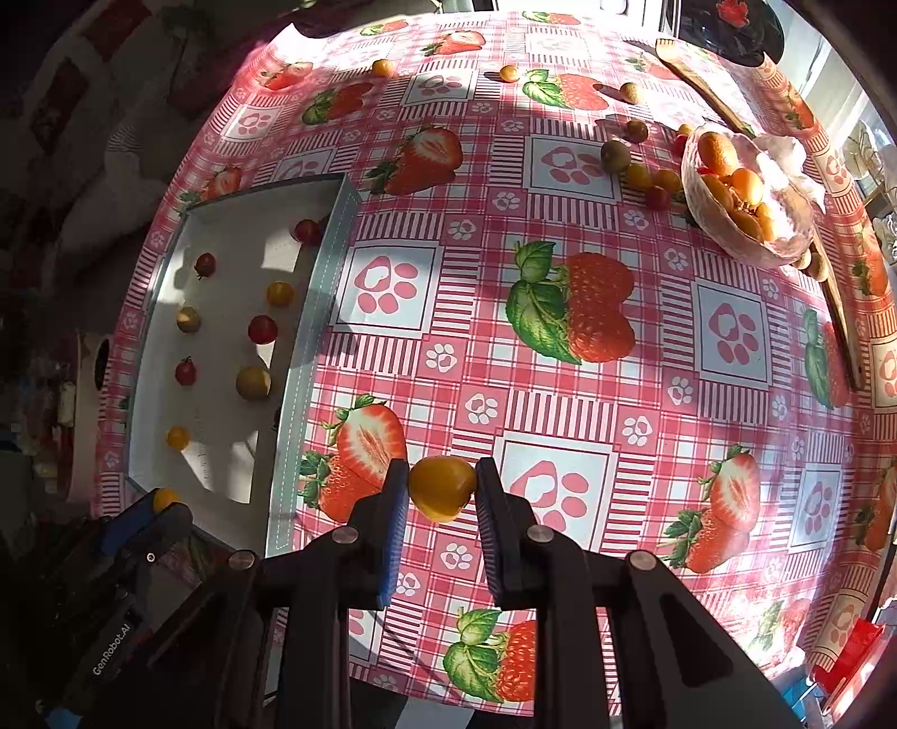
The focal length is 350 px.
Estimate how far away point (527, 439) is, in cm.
20.2
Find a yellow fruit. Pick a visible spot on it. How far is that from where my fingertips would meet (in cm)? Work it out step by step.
Where the fingertips would meet: at (442, 477), depth ≈ 12.9 cm
Yellow fruit: at (440, 481), depth ≈ 11.4 cm
Ahead = object depth - fingertip depth = 11.4 - 12.9 = -1.5 cm
Right of the fingertips ≈ -0.1 cm
Down from the fingertips ≈ -0.3 cm
Distance = √(ahead² + right² + down²) = √((-1.5)² + (-0.1)² + (-0.3)²) = 1.5 cm
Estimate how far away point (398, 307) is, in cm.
23.3
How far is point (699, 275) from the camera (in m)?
0.190
